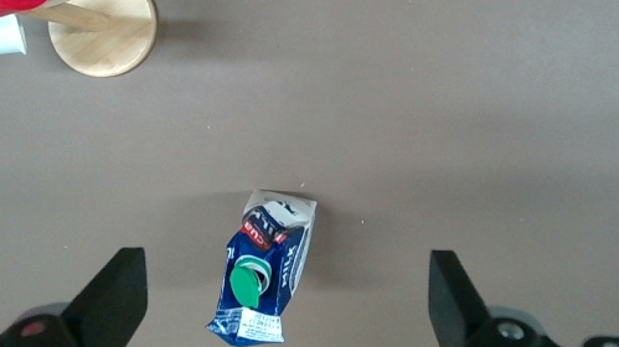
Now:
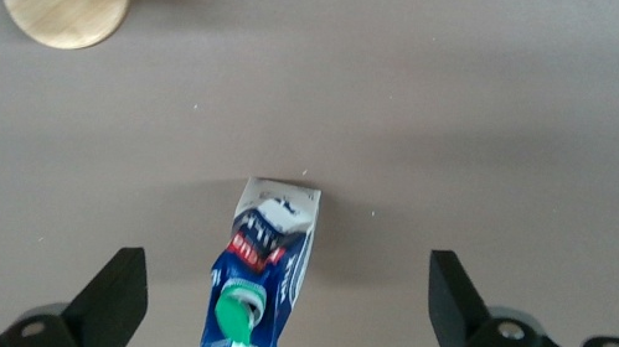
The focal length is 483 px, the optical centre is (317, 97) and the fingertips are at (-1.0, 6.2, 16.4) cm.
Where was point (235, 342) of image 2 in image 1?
[245, 309]
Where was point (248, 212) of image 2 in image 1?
[255, 209]
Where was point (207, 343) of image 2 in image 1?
[222, 310]
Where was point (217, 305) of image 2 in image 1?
[232, 274]
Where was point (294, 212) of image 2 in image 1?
[294, 212]
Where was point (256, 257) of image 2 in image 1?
[263, 240]
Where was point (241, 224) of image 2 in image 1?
[250, 216]
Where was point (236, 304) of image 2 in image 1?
[247, 271]
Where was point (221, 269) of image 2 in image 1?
[234, 247]
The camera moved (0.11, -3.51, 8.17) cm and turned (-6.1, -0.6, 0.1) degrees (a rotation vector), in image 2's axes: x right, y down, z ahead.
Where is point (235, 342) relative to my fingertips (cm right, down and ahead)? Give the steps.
In image 1: (245, 309)
Lens distortion: small
Corrected for the turn = (245, 309) rotated by (6.1, 0.6, -0.1) degrees = (253, 250)
Shift in y = 250 - 342 = -92 px
Pixels from centre = 250 - 97 = 153 px
Depth = (focal length * move down - pixels from centre * move ahead) / shift = (483 * (-3.51) - 153 * 8.17) / (-92) = (-1695.33 - 1250.01) / (-92) = -2945.34 / (-92) = 32.0 cm
Right of the camera ~ -5.6 cm
Down from the camera ~ 16.4 cm
Offset = (right, down, depth) - fingertips = (-5.6, 16.4, 32.0) - (-1.0, 6.2, 16.4) = (-4.6, 10.2, 15.6) cm
Between the fingers? no
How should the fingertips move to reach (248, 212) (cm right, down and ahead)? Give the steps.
In image 1: (255, 209)
Lens distortion: small
Corrected for the turn = (255, 209) rotated by (6.1, 0.6, -0.1) degrees = (261, 156)
Shift in y = 156 - 212 = -56 px
Pixels from centre = 156 - 97 = 59 px
Depth = (focal length * move down - pixels from centre * move ahead) / shift = (483 * (-3.51) - 59 * 8.17) / (-56) = (-1695.33 - 482.03) / (-56) = -2177.36 / (-56) = 38.9 cm
Right of the camera = (x - centre x) * depth / focal length = (248 - 317) * 38.9 / 483 = -5.6 cm
Down from the camera = (y - centre y) * depth / focal length = (212 - 97) * 38.9 / 483 = 9.3 cm
Offset = (right, down, depth) - fingertips = (-5.6, 9.3, 38.9) - (-1.0, 6.2, 16.4) = (-4.6, 3.1, 22.5) cm
Between the fingers? no
